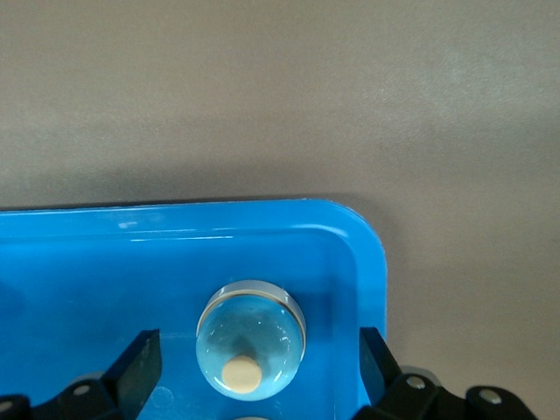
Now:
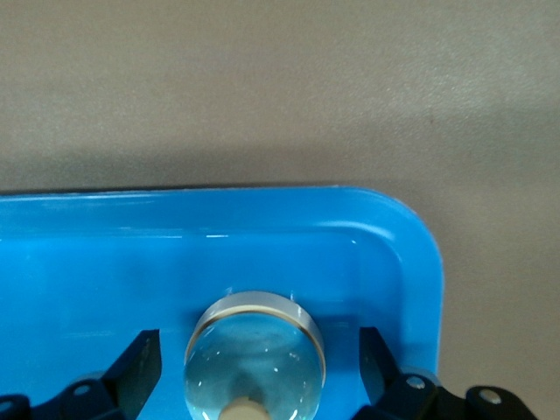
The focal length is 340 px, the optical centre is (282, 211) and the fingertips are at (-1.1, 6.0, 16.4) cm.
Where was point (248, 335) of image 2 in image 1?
[244, 311]
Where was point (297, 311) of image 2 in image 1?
[283, 294]
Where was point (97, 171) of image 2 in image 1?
[129, 188]
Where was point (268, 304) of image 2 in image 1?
[259, 289]
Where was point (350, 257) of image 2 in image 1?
[322, 252]
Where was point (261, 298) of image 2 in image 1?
[254, 285]
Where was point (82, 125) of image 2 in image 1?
[118, 154]
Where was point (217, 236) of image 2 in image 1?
[220, 238]
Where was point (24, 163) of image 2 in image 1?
[74, 183]
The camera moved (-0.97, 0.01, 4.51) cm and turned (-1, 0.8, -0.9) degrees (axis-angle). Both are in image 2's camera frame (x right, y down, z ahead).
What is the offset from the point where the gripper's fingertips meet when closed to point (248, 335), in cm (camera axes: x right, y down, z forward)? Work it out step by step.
Same point in image 1: (244, 311)
Lens distortion: small
With the camera's turn undone = (244, 311) rotated by (1, -0.8, 0.9) degrees = (238, 304)
Disparity in y = 304 - 335 = -31 px
Pixels from centre = 304 - 211 = 93 px
Depth = (focal length * move down - pixels from centre * move ahead) / disparity = (340 * 0.01 - 93 * 4.51) / (-31) = (3.4 - 419.43) / (-31) = -416.03 / (-31) = 13.4 cm
Right of the camera = (x - centre x) * depth / focal length = (248 - 282) * 13.4 / 340 = -1.3 cm
Down from the camera = (y - centre y) * depth / focal length = (335 - 211) * 13.4 / 340 = 4.9 cm
Offset = (right, down, depth) - fingertips = (-1.3, 4.9, 13.4) - (-1.1, 6.0, 16.4) = (-0.2, -1.1, -3.0) cm
Would the fingertips close on that exact spot? maybe
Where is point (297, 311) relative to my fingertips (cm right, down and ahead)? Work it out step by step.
Same point in image 1: (283, 294)
Lens distortion: small
With the camera's turn undone = (283, 294) rotated by (1, -0.8, 0.9) degrees = (277, 288)
Disparity in y = 288 - 311 = -23 px
Pixels from centre = 288 - 211 = 77 px
Depth = (focal length * move down - pixels from centre * move ahead) / disparity = (340 * 0.01 - 77 * 4.51) / (-23) = (3.4 - 347.27) / (-23) = -343.87 / (-23) = 15.0 cm
Right of the camera = (x - centre x) * depth / focal length = (297 - 282) * 15.0 / 340 = 0.7 cm
Down from the camera = (y - centre y) * depth / focal length = (311 - 211) * 15.0 / 340 = 4.4 cm
Offset = (right, down, depth) - fingertips = (0.7, 4.4, 15.0) - (-1.1, 6.0, 16.4) = (1.8, -1.6, -1.4) cm
Would the fingertips close on that exact spot? maybe
